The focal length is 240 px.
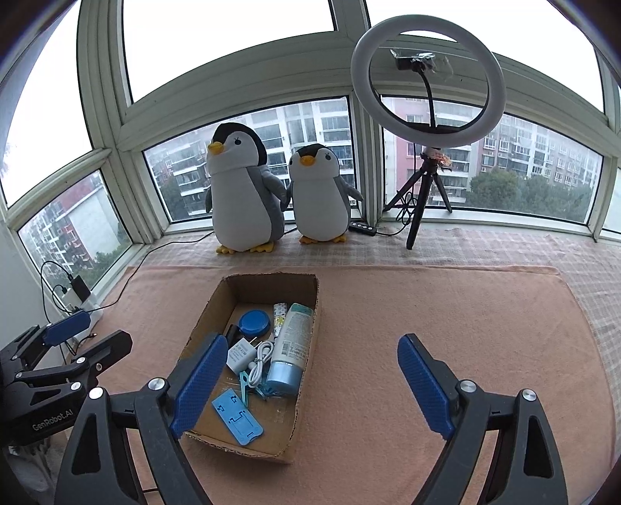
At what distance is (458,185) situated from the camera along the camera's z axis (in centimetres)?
50.2

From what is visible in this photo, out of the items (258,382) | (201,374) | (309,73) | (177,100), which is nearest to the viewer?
(201,374)

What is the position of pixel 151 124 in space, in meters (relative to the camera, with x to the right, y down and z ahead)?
(-0.419, -0.379, 0.438)

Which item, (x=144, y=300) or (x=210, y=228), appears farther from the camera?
(x=210, y=228)

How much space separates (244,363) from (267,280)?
0.447ft

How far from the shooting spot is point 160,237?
0.708 m

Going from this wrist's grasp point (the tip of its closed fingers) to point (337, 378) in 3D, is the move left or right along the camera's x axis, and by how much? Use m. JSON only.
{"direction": "right", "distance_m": 0.032}

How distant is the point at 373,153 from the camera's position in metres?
0.448

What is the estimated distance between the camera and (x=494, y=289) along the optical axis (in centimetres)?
34.8

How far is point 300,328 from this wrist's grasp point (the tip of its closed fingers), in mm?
195

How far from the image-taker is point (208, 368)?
0.086m

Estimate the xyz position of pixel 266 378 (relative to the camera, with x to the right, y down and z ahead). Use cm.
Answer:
(-5.3, 12.8, 25.9)

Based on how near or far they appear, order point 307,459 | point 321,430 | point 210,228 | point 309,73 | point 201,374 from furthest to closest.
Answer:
point 210,228, point 309,73, point 321,430, point 307,459, point 201,374

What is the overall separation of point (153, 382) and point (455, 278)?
457 millimetres

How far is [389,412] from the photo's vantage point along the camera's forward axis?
0.242m

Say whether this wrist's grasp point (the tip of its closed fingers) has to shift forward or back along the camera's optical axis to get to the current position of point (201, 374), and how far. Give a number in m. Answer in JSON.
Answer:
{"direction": "back", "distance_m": 0.049}

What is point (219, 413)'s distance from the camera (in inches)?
9.93

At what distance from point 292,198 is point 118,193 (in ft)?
1.924

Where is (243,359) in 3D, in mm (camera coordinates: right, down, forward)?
(-93, 122, 302)

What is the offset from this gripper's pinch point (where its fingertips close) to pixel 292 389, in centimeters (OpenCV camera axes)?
(-2.3, 10.1, 12.3)

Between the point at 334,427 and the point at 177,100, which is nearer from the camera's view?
the point at 334,427

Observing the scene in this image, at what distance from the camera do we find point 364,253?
483mm

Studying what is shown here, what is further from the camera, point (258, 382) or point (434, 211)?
point (434, 211)

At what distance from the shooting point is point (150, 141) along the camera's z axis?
1.639 ft

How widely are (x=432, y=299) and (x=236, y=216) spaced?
423 millimetres

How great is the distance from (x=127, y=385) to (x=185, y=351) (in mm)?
185

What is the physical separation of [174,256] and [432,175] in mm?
670
